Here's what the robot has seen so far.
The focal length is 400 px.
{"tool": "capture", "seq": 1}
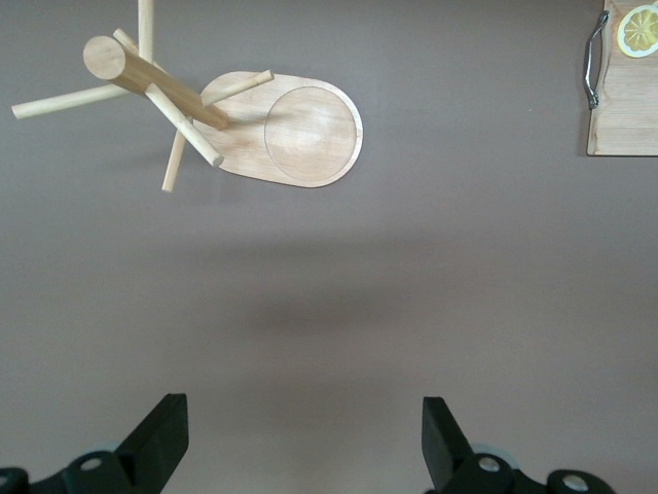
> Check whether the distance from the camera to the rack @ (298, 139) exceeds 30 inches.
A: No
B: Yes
A
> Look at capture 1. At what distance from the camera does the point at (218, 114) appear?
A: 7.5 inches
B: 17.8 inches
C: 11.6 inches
B
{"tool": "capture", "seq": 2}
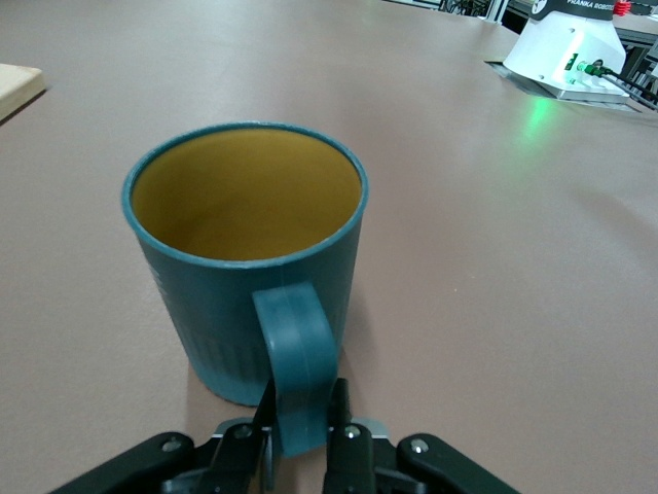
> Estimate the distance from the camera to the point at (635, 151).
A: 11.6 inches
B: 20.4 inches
B
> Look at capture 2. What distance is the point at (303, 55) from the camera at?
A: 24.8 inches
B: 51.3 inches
A
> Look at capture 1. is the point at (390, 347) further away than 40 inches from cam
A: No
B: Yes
A
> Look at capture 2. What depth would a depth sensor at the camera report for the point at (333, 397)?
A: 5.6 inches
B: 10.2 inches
A
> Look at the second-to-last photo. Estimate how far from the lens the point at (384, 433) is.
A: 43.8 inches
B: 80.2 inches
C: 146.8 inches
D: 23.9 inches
D
